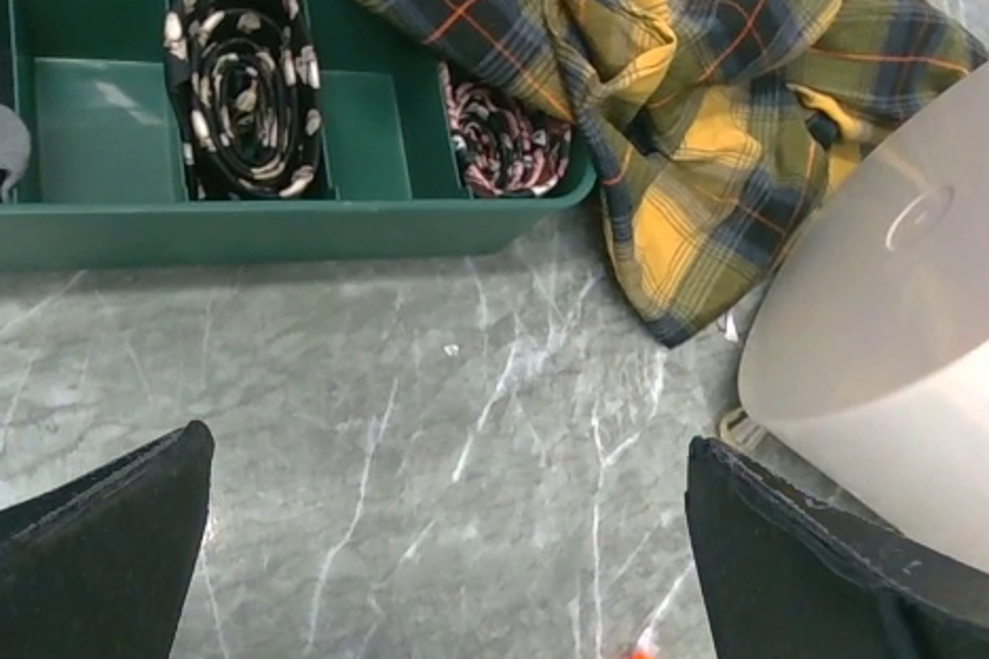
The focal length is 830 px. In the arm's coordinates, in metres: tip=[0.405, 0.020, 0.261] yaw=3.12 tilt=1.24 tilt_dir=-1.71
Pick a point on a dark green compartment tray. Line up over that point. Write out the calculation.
Dark green compartment tray: at (70, 9)
Where the gripper would land: (283, 563)
Gap right in the picture ≈ -0.121 m
Gap up in the picture ≈ 0.226 m
Picture right, in the arm's axes = (cos(yaw), sin(yaw)) = (cos(3.12), sin(3.12)) = (-1.000, 0.022)
Picture up, in the arm's axes = (-sin(yaw), cos(yaw)) = (-0.022, -1.000)
Move = gap right · picture right + gap up · picture up = -0.121 · (-1.000, 0.022) + 0.226 · (-0.022, -1.000) = (0.116, -0.229) m
Goal = tip + move = (0.405, 0.020) + (0.116, -0.229) = (0.521, -0.209) m
Length of the move = √(0.116² + (-0.229)²) = 0.257 m
Lined up before moving (within 0.02 m)? 0.257 ≥ 0.02, so no
